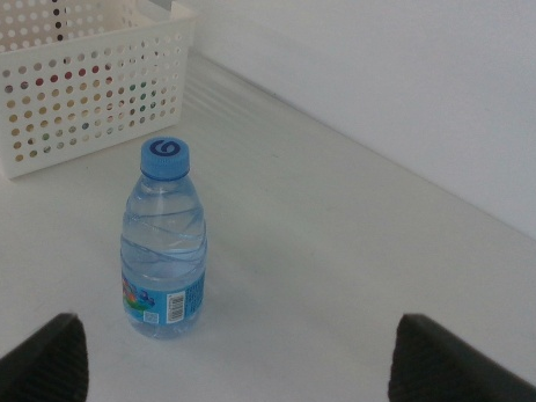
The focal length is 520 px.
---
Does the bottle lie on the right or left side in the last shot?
left
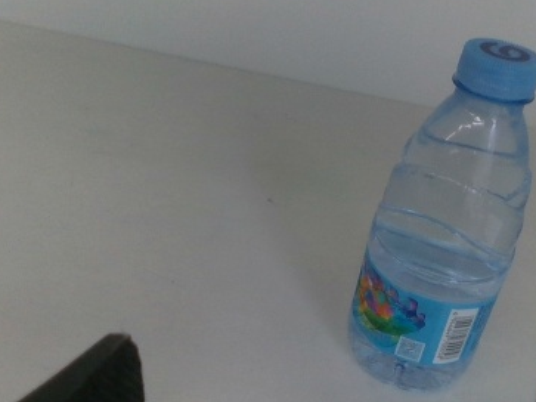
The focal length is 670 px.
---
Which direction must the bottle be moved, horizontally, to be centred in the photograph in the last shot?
left
